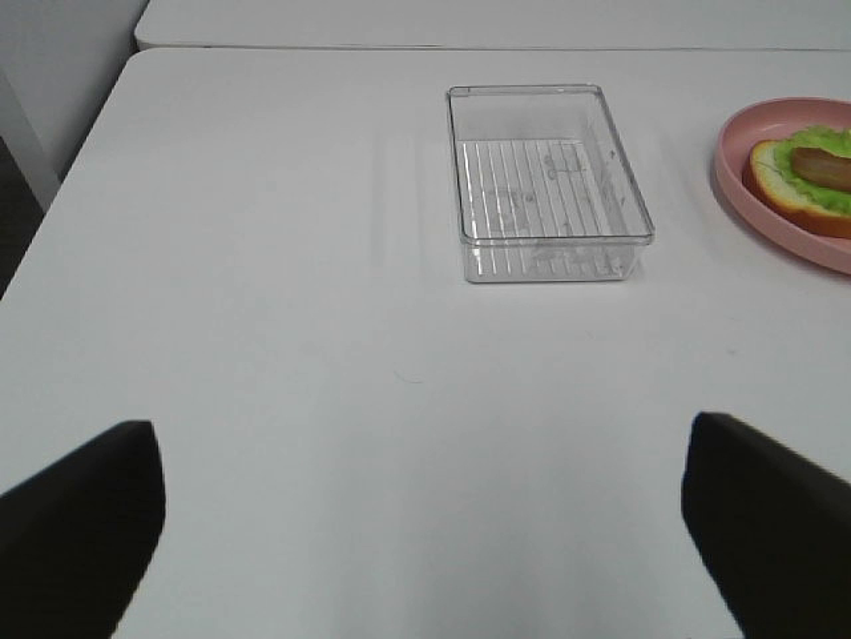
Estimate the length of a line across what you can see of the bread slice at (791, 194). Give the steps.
Real size: about 9.1 cm
Endpoints: (751, 153), (832, 236)
Size in the image = sqrt((832 - 751)^2 + (236 - 153)^2) = 116 px
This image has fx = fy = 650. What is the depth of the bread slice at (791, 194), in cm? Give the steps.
Distance = focal length * real size / size in the image = 650 * 9.1 / 116 = 51.0 cm
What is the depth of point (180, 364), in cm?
42.6
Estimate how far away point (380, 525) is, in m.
0.36
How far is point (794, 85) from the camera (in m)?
0.66
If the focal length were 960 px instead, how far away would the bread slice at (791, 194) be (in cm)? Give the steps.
Distance = focal length * real size / size in the image = 960 * 9.1 / 116 = 75.3 cm
